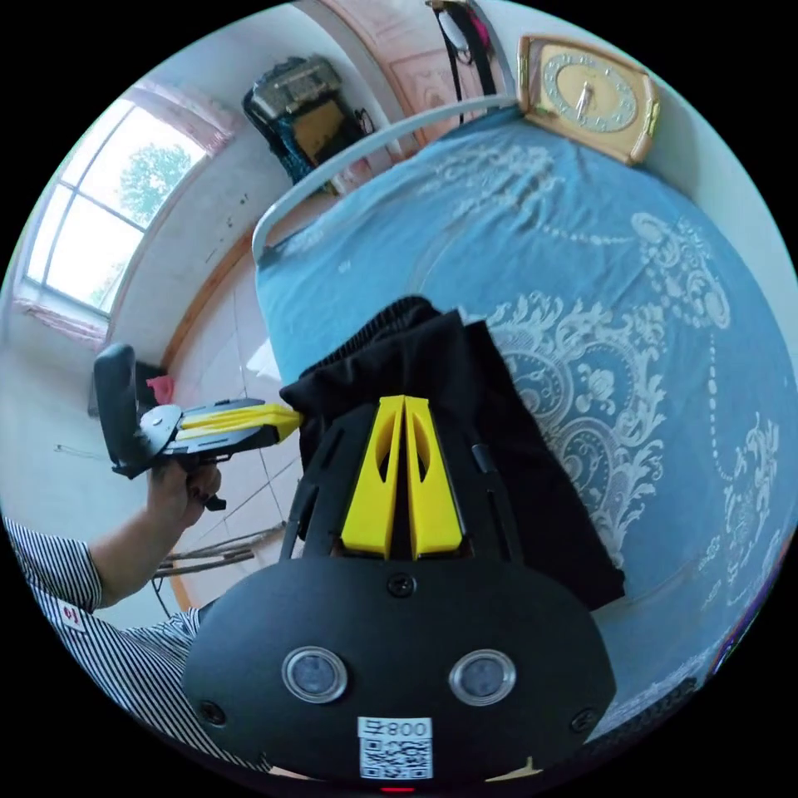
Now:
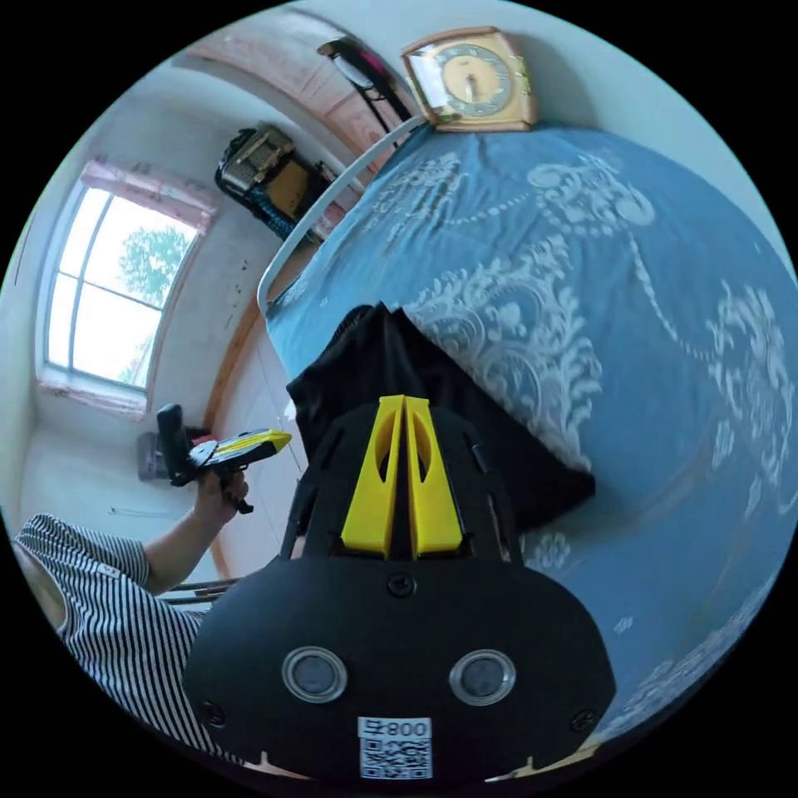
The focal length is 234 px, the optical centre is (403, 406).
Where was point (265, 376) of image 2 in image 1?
[236, 324]
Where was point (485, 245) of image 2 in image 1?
[586, 279]
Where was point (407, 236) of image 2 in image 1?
[484, 220]
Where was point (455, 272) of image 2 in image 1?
[547, 297]
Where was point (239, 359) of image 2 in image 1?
[213, 298]
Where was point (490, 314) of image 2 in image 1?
[582, 374]
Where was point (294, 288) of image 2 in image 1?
[303, 236]
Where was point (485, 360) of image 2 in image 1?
[566, 431]
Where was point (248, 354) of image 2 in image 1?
[224, 295]
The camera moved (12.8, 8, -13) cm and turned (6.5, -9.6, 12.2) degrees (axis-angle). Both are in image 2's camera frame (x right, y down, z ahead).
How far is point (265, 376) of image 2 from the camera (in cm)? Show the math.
Match in image 1: (236, 324)
Lens distortion: too large to triangulate
Depth by eye ≈ 234.0 cm
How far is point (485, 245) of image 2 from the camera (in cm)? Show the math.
Match in image 1: (586, 279)
Lens distortion: too large to triangulate
Depth by eye ≈ 37.8 cm
